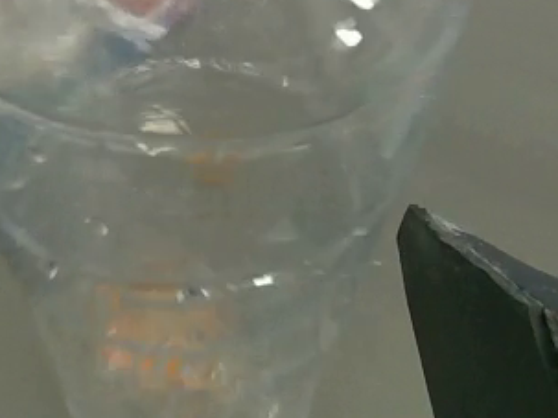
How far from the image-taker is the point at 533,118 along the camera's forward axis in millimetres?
612

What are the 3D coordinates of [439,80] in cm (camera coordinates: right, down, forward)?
(13.5, -11.0, 62.5)

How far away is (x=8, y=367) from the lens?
443mm

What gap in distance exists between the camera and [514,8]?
0.69m

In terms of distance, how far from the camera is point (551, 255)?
541 mm

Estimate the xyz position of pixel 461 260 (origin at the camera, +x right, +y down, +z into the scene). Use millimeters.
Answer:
(29, 8, 123)

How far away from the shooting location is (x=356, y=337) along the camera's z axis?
487mm

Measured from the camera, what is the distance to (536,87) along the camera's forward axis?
0.63 metres

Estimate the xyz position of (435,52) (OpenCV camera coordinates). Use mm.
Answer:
(136, -138, 641)

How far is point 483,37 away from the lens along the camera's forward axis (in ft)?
2.17

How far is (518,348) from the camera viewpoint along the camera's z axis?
4.15 inches

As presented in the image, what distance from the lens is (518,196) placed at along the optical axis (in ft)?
1.86
